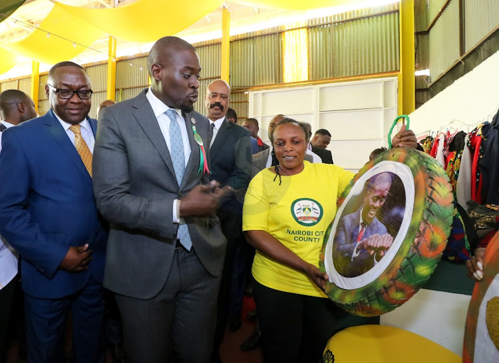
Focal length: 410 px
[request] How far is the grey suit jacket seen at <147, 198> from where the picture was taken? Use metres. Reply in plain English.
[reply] Along the camera's viewing axis, the grey suit jacket seen at <147, 198> is 1.43m out.
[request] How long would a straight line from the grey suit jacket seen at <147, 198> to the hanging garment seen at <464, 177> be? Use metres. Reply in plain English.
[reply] The grey suit jacket seen at <147, 198> and the hanging garment seen at <464, 177> are 2.62m apart.
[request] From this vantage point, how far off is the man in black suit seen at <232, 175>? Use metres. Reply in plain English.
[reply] The camera's distance to the man in black suit seen at <232, 175> comes out to 2.08m.
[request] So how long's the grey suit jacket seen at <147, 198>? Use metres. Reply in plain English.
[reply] Physically, the grey suit jacket seen at <147, 198> is about 0.68m in length.
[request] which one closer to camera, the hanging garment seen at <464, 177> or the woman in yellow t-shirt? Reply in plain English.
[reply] Of the two, the hanging garment seen at <464, 177> and the woman in yellow t-shirt, the one nearest the camera is the woman in yellow t-shirt.
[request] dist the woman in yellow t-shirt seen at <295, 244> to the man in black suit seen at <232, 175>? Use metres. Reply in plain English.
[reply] The distance separating the woman in yellow t-shirt seen at <295, 244> and the man in black suit seen at <232, 175> is roughly 0.56m.
